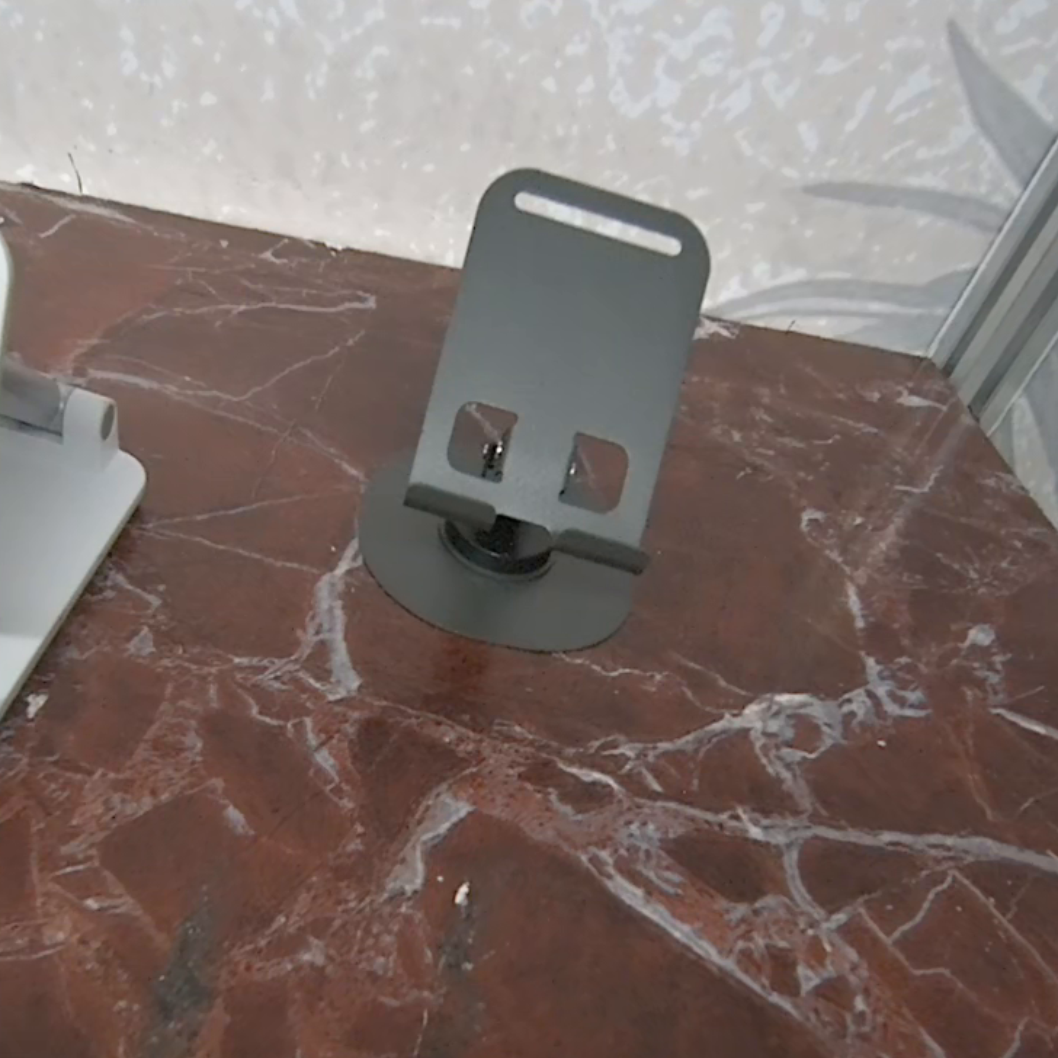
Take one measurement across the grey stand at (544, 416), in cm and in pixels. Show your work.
Real size ~ 5.8 cm
Edge pixels: (434, 382), (663, 453)
Size in the image = sqrt((663 - 434)**2 + (453 - 382)**2) = 240 px
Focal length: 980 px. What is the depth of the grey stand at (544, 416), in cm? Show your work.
Distance from the camera = focal length * real size / size in the image = 980 * 5.8 / 240 = 23.7 cm
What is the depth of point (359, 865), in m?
0.210
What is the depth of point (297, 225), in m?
0.434
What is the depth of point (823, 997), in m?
0.212
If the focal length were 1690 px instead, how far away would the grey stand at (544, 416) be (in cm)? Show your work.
Distance from the camera = focal length * real size / size in the image = 1690 * 5.8 / 240 = 40.8 cm
